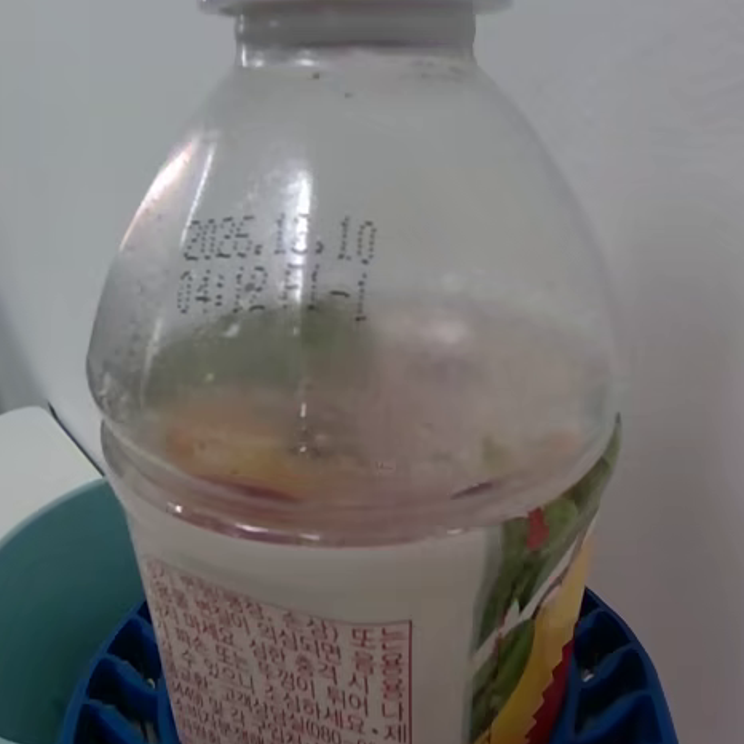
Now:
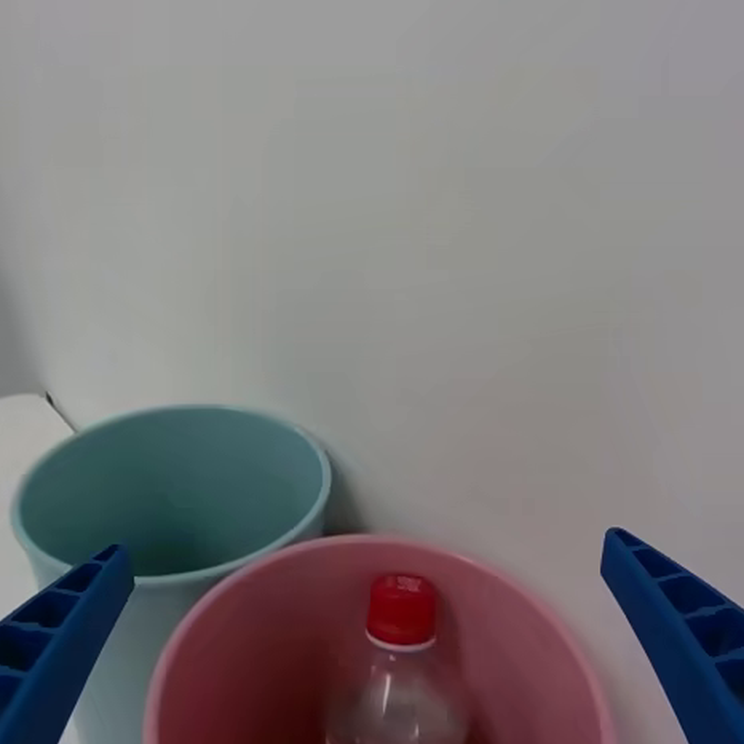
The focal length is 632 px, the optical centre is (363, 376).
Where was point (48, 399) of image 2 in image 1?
[50, 410]
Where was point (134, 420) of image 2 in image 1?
[94, 489]
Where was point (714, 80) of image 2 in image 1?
out of view
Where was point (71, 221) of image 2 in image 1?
[28, 232]
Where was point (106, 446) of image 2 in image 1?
[63, 524]
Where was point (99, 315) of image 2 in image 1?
[74, 333]
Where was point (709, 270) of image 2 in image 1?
out of view
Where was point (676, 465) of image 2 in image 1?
out of view
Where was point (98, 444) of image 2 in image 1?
[52, 525]
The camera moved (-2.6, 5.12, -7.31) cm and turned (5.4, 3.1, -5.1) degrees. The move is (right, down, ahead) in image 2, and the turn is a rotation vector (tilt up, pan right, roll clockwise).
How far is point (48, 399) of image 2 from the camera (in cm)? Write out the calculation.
Same point in image 1: (50, 410)
Lens distortion: small
Without the rotation = (50, 410) rotated by (-5.4, -3.1, 5.1) degrees = (-1, 441)
Parallax in x = -1 - 48 = -49 px
Pixels from centre = -1 - 363 = -364 px
Depth = (focal length × move right - pixels from centre × move ahead) / parallax = (632 × (-2.6) - (-364) × (-7.31)) / (-49) = (-1643.2 - 2660.84) / (-49) = -4304.04 / (-49) = 87.8 cm
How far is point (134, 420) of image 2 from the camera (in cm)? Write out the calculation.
Same point in image 1: (94, 489)
Lens distortion: small
Without the rotation = (94, 489) rotated by (-5.4, -3.1, 5.1) degrees = (34, 528)
Parallax in y = 528 - 420 = 108 px
Pixels from centre = 528 - 376 = 152 px
Depth = (focal length × move down - pixels from centre × move ahead) / parallax = (632 × 5.12 - 152 × (-7.31)) / 108 = (3235.84 - (-1111.12)) / 108 = 4346.96 / 108 = 40.2 cm
